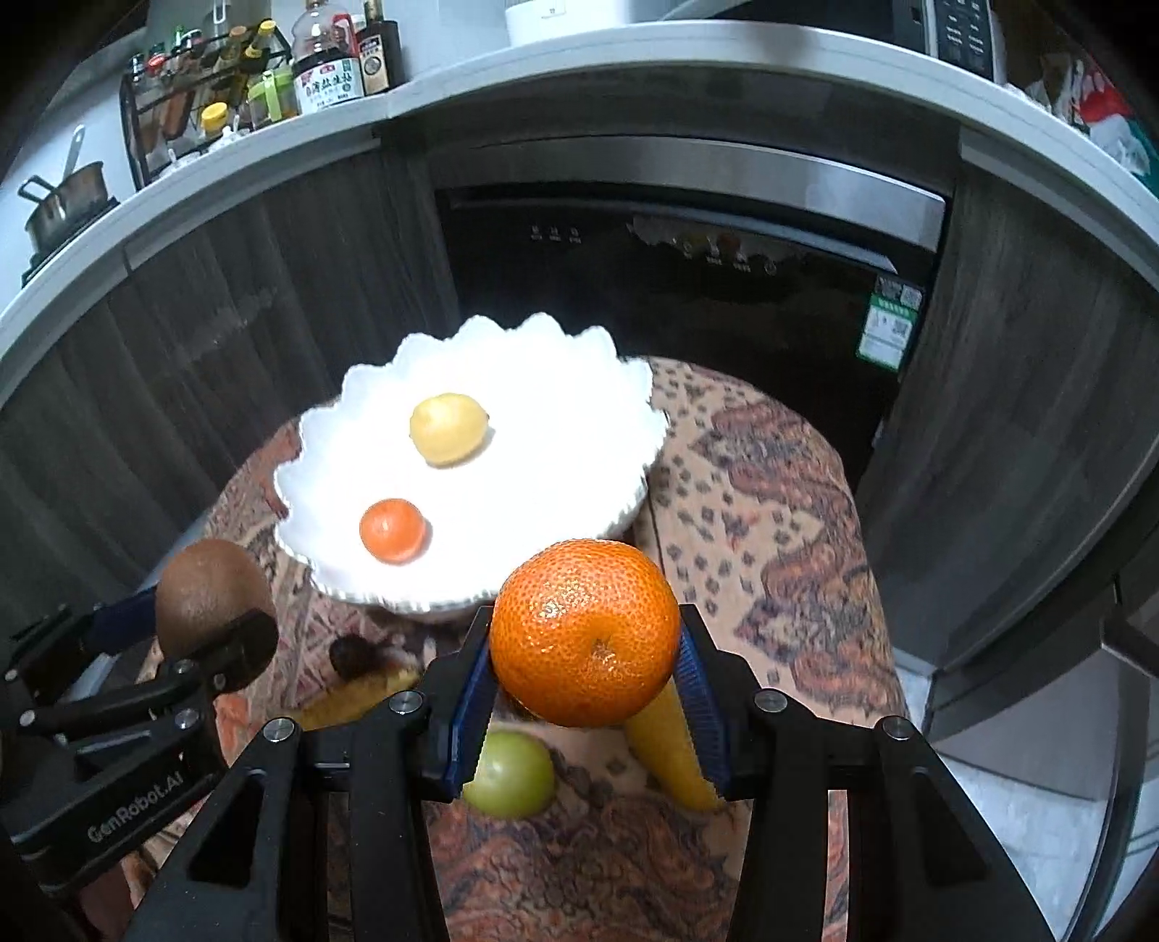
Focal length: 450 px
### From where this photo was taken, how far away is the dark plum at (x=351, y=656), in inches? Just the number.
9.3

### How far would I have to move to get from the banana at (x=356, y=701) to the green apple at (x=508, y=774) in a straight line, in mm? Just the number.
103

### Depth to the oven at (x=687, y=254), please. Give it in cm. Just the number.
38.5

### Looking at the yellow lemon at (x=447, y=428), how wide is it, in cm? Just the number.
6.1

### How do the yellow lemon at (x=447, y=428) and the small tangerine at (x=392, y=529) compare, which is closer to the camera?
small tangerine

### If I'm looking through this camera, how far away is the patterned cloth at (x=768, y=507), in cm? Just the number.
30.3

